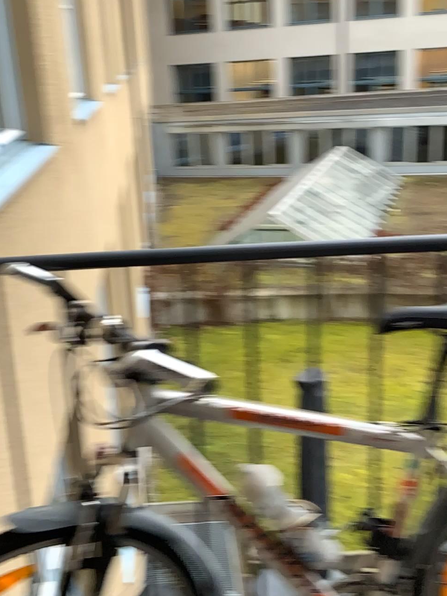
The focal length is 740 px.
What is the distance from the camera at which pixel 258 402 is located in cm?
128

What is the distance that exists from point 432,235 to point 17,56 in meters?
2.80

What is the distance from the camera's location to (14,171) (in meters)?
3.00

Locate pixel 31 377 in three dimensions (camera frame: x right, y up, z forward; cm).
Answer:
(-79, -33, 303)

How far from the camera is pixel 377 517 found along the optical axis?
142 centimetres

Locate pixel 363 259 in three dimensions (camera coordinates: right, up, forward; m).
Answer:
(0.27, 0.08, 1.46)

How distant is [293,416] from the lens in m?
1.30

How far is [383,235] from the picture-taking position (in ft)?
6.45

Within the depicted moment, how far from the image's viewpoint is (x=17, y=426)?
277cm

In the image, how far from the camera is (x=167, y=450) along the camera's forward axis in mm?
1296

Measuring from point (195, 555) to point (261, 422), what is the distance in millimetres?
332

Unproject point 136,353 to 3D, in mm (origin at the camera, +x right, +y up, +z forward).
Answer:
(-123, -78, 1046)

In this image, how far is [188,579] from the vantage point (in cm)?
149

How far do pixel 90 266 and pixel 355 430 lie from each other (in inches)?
22.9

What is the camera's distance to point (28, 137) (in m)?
3.74
